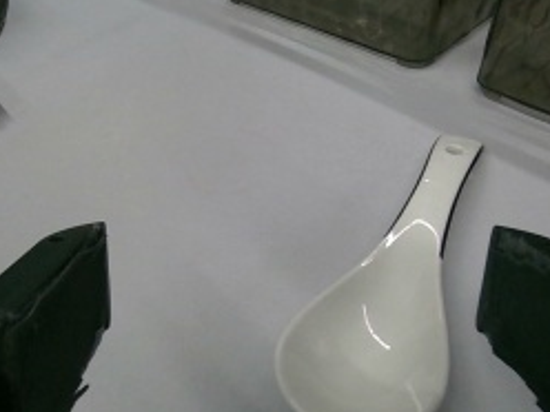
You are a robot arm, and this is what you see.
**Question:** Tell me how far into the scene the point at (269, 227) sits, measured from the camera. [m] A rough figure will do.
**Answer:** Estimated at 0.18 m.

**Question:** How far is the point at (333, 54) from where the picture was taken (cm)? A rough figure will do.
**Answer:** It's about 25 cm away.

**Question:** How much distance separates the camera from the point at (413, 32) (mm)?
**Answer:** About 227 mm.

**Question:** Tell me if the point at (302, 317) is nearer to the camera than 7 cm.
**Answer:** No.

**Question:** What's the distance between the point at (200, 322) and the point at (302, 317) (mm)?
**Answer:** Around 37 mm.

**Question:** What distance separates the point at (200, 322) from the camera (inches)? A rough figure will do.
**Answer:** About 6 in from the camera.

